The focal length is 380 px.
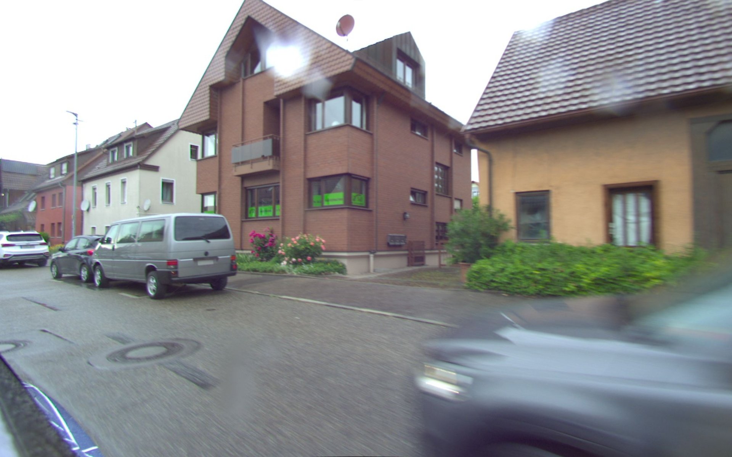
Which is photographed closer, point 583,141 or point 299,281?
point 583,141

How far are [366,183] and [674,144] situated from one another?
8781 millimetres

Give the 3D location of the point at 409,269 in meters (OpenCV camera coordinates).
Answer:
(1.99, 1.65, 15.42)

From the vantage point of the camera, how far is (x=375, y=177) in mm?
13903

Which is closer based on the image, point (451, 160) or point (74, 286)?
point (74, 286)

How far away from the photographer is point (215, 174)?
1763 cm

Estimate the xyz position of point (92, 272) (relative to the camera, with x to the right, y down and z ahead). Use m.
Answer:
(-7.69, 1.28, 10.94)

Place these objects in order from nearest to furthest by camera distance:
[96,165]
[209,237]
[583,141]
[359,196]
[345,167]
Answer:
1. [583,141]
2. [209,237]
3. [345,167]
4. [359,196]
5. [96,165]

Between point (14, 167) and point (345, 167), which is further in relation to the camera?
point (14, 167)

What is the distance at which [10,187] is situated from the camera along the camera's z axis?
42104mm

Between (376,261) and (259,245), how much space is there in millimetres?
4531

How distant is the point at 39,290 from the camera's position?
10.6m

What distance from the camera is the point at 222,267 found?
30.1 ft

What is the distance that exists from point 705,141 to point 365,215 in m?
9.06

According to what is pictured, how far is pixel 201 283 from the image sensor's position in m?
8.85

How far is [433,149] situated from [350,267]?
25.7 ft

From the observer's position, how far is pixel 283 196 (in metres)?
17.6

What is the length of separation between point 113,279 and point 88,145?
115 ft

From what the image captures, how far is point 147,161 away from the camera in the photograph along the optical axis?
22634 millimetres

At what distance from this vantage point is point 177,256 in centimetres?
838

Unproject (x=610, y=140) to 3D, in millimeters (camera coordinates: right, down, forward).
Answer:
(5504, -1849, 8369)

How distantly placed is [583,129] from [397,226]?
7.74m

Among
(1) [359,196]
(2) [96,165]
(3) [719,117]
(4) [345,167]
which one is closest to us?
(3) [719,117]
